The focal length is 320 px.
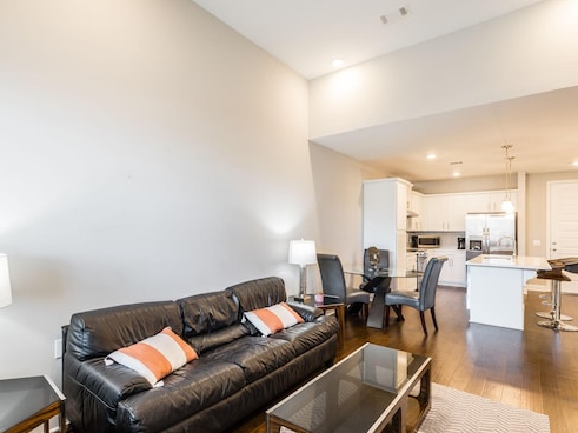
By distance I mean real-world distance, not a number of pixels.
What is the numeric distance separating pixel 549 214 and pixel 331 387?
772 cm

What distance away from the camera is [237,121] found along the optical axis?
12.4 feet

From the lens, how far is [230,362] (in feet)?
7.58

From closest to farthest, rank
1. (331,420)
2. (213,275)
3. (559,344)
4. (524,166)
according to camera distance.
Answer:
(331,420), (213,275), (559,344), (524,166)

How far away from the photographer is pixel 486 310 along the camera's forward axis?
4.99m

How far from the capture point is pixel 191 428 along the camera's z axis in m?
1.86

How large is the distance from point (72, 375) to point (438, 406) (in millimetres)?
2726

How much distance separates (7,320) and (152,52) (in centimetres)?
242

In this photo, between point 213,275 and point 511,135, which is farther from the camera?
point 511,135

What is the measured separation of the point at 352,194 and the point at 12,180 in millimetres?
5282

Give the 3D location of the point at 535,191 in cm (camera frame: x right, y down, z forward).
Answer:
(550, -55, 777)

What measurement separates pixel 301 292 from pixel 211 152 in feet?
6.97

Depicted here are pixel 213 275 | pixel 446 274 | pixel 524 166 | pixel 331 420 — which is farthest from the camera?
pixel 446 274

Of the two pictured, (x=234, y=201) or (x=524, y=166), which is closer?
(x=234, y=201)

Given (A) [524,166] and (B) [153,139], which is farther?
(A) [524,166]

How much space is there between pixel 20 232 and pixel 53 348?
33.3 inches

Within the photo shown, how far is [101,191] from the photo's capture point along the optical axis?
96.8 inches

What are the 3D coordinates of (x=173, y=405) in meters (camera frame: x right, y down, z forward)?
(-0.67, 1.08, 1.78)

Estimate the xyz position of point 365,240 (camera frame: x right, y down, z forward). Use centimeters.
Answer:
(151, 50, 665)

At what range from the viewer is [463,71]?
3800 millimetres

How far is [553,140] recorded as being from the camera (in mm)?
5067

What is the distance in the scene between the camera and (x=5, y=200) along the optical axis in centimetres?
195

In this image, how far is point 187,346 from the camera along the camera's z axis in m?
2.39
